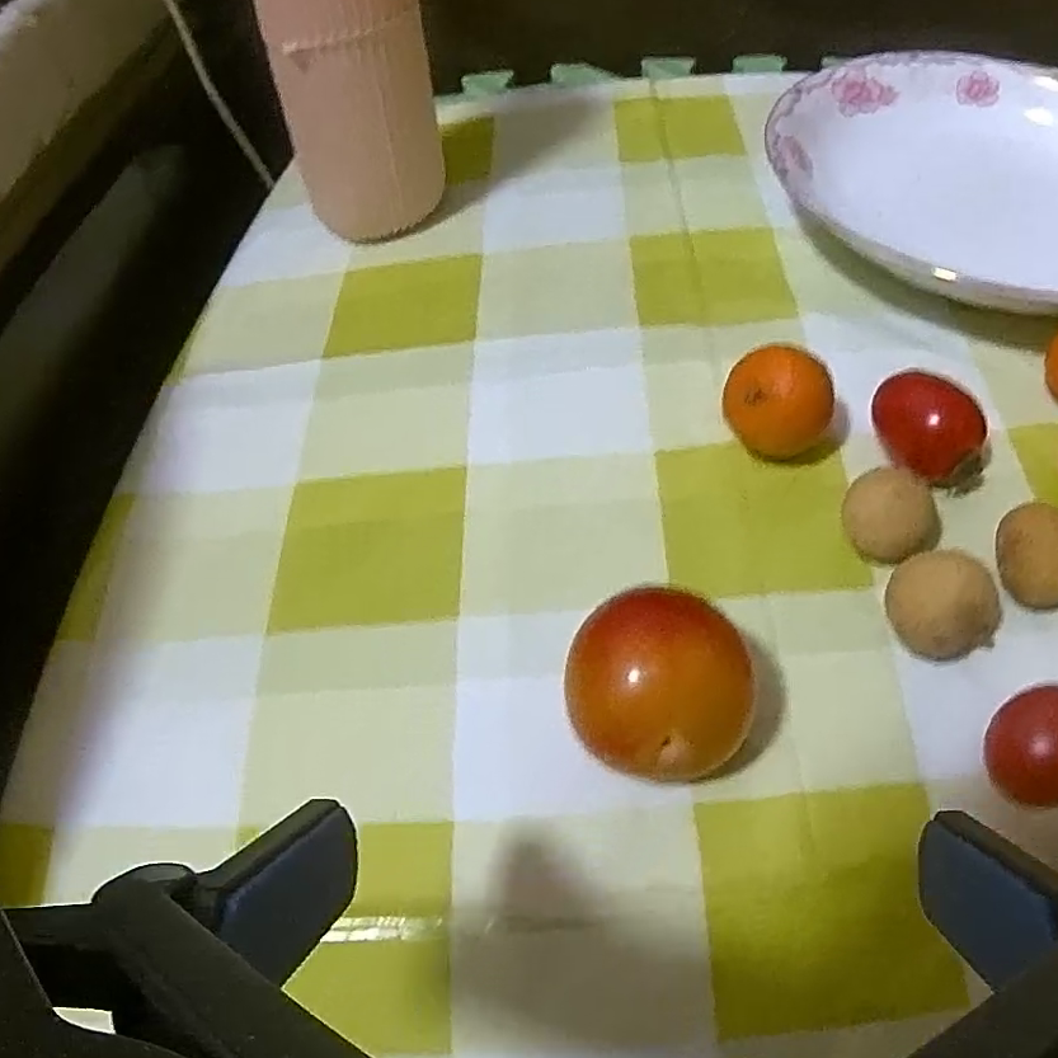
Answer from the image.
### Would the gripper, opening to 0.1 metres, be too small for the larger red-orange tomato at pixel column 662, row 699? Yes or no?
no

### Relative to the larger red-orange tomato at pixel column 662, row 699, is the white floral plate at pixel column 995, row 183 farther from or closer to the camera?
farther

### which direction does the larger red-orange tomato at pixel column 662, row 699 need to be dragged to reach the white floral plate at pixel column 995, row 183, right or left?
right

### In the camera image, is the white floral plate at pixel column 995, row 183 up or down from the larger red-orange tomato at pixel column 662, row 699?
up

